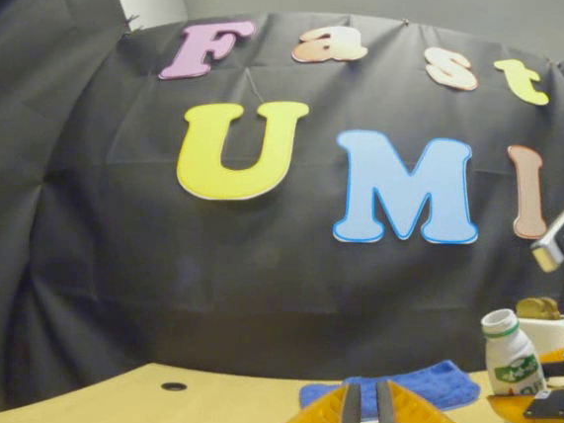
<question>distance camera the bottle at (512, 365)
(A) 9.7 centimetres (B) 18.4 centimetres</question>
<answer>B</answer>
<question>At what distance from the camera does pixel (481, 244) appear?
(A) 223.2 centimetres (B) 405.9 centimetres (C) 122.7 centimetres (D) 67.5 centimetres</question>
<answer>D</answer>
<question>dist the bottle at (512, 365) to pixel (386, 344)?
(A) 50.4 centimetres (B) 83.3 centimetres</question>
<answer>A</answer>
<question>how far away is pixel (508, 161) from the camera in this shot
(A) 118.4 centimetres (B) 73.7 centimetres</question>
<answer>B</answer>
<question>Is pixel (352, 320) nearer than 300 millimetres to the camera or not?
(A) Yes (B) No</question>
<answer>B</answer>
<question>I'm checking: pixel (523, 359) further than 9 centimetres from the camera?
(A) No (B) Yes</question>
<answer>B</answer>
